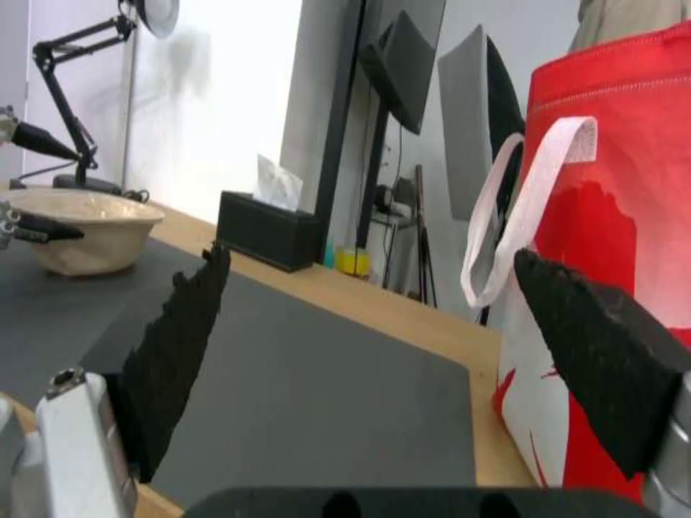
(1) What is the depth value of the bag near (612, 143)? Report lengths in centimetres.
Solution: 21.5 cm
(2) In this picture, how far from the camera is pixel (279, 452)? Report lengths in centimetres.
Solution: 30.6 cm
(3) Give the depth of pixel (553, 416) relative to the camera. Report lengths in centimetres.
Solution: 25.9 cm
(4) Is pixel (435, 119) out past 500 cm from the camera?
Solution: No
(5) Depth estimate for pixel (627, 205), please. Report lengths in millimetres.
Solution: 209 mm
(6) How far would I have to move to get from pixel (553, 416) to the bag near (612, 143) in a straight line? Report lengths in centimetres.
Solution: 14.9 cm
